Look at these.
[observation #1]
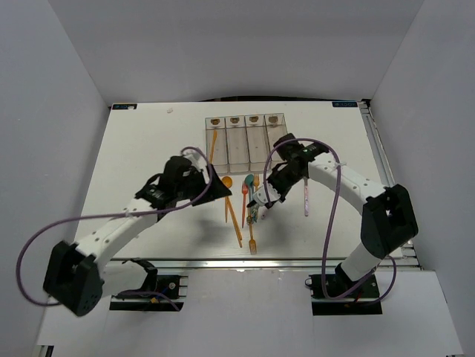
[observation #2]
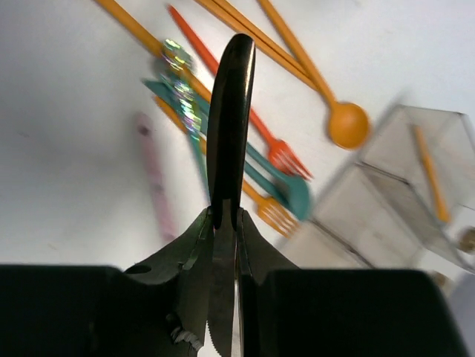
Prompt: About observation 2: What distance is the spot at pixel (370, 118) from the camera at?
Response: About 29.6 cm.

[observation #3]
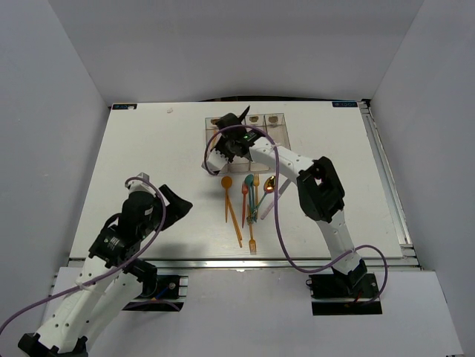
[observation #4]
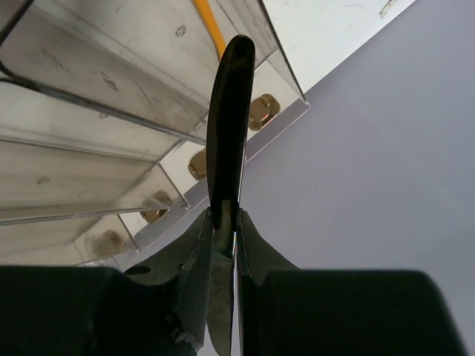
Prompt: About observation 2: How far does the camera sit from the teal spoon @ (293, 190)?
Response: Approximately 25.7 cm.

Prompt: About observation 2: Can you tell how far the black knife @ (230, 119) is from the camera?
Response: 11.9 cm from the camera.

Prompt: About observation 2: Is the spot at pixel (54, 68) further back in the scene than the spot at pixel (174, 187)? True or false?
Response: False.

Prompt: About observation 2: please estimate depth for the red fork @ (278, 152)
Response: Somewhere near 26.3 cm.

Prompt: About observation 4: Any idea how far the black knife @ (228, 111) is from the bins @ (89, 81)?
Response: Roughly 11.2 cm.

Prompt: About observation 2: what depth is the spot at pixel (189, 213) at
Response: Depth: 25.3 cm.

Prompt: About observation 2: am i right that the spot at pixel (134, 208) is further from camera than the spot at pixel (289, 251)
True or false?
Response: False.

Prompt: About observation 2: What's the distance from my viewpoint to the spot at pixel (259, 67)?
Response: It's roughly 23.1 cm from the lens.

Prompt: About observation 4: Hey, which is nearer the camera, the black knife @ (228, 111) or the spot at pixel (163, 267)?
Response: The closer one is the spot at pixel (163, 267).

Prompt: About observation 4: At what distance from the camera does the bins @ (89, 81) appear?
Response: 17.8 cm, roughly.

